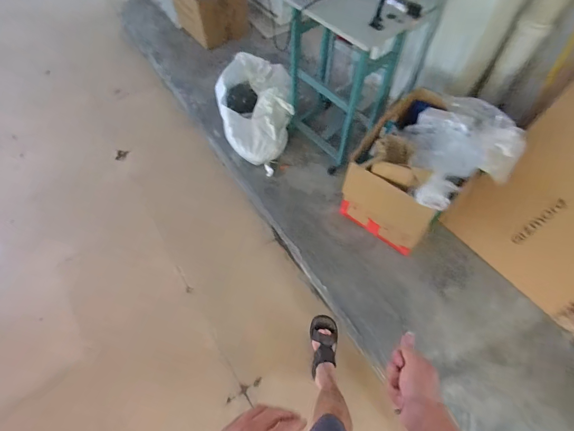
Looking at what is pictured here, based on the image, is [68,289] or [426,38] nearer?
[426,38]

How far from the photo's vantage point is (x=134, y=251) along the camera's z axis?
193.9 cm

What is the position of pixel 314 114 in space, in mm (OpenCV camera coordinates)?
(162, -603, 1899)

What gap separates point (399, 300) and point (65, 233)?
5.956 ft

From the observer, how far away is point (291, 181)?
65.42 inches

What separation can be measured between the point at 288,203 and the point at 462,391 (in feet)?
3.542

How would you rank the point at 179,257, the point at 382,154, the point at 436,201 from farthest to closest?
the point at 179,257, the point at 382,154, the point at 436,201

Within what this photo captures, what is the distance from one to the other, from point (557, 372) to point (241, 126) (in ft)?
5.780

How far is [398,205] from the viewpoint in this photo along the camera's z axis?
4.908 ft

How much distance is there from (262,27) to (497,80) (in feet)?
5.246

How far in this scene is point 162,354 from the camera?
1.856 metres

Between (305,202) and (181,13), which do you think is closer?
(305,202)

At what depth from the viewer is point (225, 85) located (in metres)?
1.674

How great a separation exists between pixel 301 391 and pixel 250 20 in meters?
2.318

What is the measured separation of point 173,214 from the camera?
2.048m

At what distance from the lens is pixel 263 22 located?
2323 millimetres

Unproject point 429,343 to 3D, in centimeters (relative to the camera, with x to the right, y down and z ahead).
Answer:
(59.9, 53.5, 133.5)

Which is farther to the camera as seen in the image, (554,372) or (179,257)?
(179,257)

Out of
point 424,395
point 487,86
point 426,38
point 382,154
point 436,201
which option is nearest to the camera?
point 424,395

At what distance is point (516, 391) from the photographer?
46.65 inches

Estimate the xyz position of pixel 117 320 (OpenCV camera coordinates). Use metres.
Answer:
(-0.990, 0.611, 1.856)

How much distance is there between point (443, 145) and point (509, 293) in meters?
0.743

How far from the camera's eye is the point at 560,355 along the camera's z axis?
1.294 m
